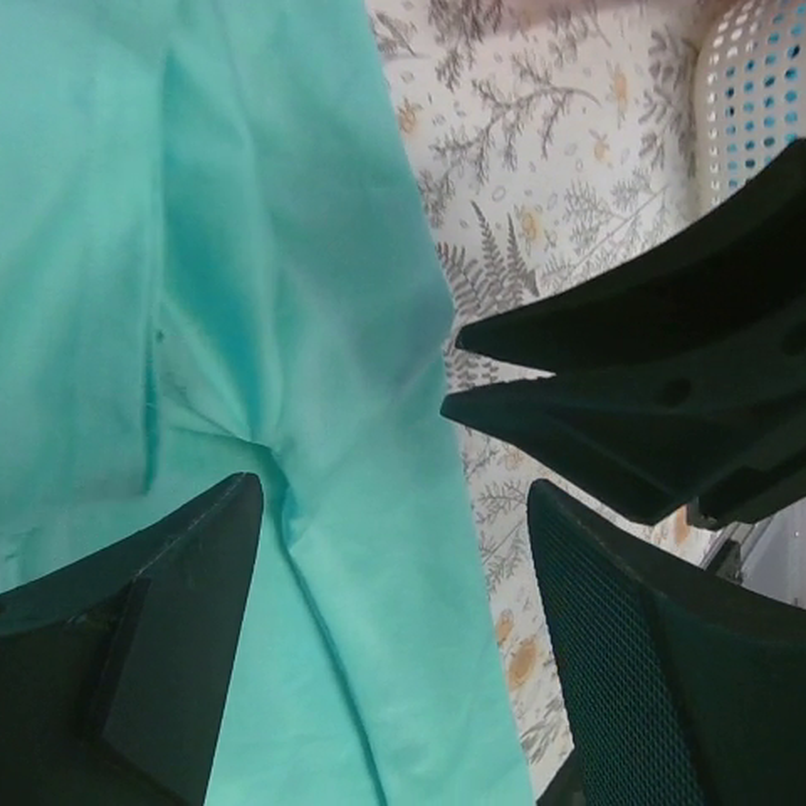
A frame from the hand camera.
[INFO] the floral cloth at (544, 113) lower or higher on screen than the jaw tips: higher
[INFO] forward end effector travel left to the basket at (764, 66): 32.1 centimetres
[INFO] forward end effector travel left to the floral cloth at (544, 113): 24.6 centimetres
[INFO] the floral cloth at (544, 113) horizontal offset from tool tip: 7.6 centimetres to the right
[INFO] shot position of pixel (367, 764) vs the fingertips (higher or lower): lower
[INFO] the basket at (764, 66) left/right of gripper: right
